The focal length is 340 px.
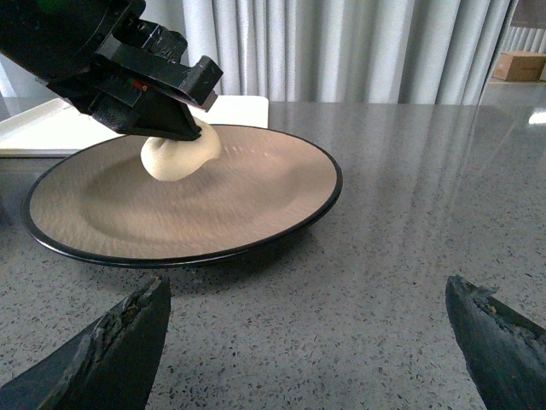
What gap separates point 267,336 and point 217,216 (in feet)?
0.353

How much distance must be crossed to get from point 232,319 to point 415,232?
0.558 ft

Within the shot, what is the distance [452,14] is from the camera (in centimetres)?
59.3

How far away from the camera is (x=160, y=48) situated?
18.6cm

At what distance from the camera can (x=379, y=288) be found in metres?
0.222

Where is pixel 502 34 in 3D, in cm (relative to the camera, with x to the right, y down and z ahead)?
(41.7, -31.8, 61.3)

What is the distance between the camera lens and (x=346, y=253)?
25.5cm

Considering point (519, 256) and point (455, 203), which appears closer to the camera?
point (519, 256)

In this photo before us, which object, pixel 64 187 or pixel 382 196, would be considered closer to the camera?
pixel 64 187

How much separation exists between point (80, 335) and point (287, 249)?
190mm

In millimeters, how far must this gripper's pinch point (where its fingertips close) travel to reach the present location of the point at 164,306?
39

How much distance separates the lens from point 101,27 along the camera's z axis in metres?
0.172

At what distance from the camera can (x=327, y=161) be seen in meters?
0.279

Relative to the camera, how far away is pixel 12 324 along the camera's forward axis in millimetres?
195

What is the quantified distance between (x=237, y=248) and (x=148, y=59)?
0.107 meters

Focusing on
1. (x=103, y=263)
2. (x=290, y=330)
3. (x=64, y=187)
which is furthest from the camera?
(x=64, y=187)

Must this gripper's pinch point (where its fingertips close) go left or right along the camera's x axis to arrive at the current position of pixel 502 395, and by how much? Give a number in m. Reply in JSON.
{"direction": "right", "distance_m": 0.045}

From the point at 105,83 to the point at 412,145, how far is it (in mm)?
399

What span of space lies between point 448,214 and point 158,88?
264mm

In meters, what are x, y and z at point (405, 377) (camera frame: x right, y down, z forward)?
(0.066, 0.083, 0.167)

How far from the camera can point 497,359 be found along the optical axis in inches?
3.10

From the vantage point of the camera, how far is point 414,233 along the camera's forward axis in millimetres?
280

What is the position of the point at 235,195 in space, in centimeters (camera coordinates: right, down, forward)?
(-3.2, -1.2, 28.9)

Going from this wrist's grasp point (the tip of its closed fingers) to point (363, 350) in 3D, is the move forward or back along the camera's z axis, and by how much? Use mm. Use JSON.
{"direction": "forward", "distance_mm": 80}

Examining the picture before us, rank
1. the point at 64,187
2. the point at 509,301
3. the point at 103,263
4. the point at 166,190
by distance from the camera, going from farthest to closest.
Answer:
the point at 166,190 → the point at 64,187 → the point at 509,301 → the point at 103,263

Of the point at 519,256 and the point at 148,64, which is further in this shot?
the point at 519,256

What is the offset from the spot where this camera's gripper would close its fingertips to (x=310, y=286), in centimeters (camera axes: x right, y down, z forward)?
(1.6, 2.8, 12.2)
